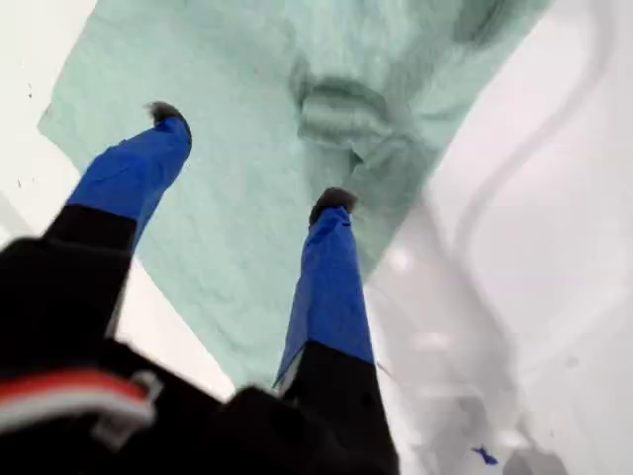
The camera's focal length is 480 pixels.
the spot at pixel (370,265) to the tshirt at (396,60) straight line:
11.2 centimetres.
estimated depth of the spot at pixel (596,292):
23.9 centimetres.
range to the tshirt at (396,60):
23.4 centimetres.
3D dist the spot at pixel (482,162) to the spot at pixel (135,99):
21.2 centimetres.
